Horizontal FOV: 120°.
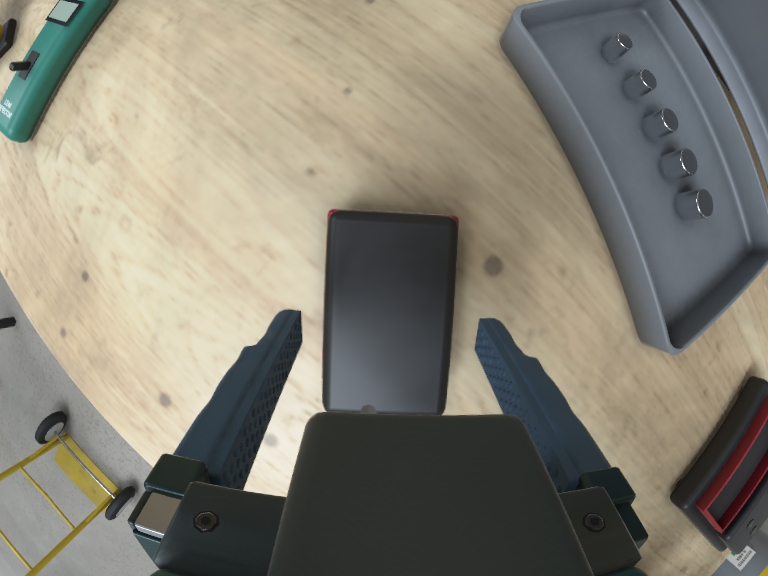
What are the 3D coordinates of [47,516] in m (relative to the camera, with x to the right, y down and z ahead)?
(-1.957, 1.329, 1.186)

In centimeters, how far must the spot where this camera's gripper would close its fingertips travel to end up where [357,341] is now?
3.3

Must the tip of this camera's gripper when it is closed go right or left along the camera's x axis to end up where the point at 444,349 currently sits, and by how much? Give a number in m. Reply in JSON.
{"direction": "right", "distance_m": 0.030}

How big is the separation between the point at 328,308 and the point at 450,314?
2.58 inches

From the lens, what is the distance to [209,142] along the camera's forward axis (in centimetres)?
22.5

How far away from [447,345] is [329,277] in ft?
0.24

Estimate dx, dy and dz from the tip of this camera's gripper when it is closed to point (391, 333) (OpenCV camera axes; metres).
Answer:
(0.001, 0.004, 0.027)

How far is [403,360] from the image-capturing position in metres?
0.20

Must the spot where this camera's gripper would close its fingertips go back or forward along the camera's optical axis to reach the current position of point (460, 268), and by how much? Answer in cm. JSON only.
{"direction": "forward", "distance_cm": 6.7}

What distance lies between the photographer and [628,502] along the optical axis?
6.2 centimetres

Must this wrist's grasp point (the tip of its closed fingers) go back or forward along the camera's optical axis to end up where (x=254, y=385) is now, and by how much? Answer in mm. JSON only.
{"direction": "back", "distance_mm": 62}

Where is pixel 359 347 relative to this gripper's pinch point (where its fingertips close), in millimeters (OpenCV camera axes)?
(-16, 12, 27)

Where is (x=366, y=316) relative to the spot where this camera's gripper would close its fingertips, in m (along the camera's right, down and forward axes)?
(-0.012, -0.005, 0.026)

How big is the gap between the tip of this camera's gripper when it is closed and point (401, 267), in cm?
4.0

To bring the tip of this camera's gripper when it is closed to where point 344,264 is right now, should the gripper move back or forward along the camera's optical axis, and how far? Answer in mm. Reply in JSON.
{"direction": "forward", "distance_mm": 24}

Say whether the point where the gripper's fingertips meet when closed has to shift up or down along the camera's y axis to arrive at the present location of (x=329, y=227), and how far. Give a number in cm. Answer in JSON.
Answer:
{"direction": "up", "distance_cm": 5.2}

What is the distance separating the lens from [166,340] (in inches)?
9.22

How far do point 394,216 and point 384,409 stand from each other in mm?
106

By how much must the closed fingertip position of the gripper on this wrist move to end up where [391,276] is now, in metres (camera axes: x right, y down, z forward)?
(0.001, -0.026, 0.025)

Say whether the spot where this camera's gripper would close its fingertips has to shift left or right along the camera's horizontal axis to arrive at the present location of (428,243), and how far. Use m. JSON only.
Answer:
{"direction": "right", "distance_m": 0.021}
